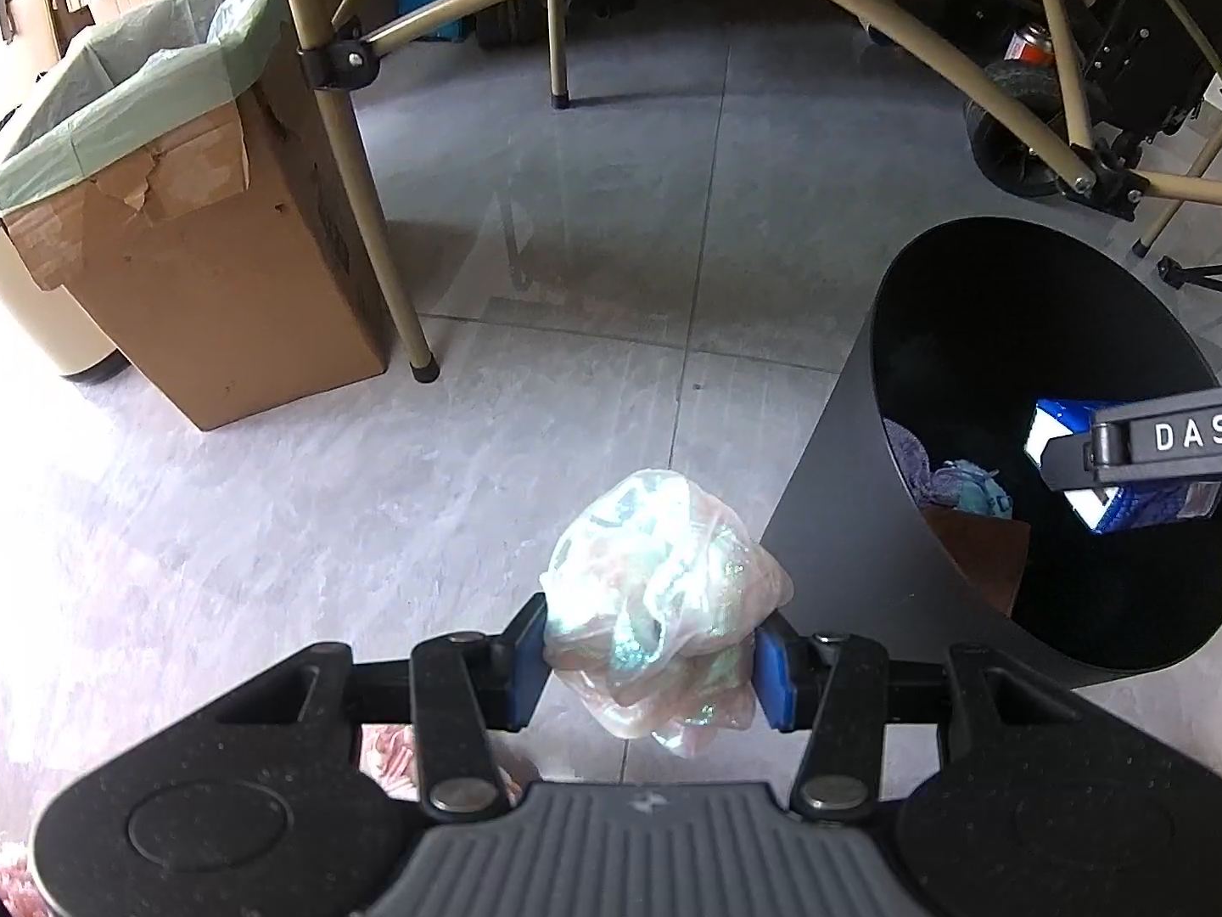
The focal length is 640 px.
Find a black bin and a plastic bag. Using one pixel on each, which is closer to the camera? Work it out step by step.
Black bin: at (988, 317), depth ≈ 32.2 cm
Plastic bag: at (658, 585), depth ≈ 12.7 cm
Compare the depths: 12.7 < 32.2
Answer: plastic bag
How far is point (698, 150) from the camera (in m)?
0.680
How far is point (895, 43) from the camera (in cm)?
85.3
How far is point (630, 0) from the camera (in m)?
0.635
